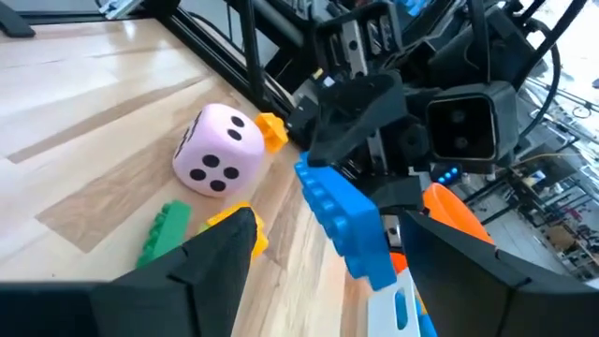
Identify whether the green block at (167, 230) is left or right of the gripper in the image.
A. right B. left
B
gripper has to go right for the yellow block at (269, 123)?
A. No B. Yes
A
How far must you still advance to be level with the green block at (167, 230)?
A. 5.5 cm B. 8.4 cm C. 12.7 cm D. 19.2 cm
C
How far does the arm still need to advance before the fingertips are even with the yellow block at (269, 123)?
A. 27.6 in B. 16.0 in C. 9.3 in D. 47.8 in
B
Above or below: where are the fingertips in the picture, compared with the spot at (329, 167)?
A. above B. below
B
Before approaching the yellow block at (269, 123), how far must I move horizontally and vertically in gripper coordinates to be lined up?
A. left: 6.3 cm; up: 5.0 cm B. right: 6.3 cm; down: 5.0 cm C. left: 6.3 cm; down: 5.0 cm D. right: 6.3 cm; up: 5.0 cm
C
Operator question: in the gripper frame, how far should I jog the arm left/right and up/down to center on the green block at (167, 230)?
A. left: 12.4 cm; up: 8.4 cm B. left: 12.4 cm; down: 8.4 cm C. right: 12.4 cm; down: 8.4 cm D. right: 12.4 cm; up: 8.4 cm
B
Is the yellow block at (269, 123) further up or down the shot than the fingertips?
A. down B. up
B
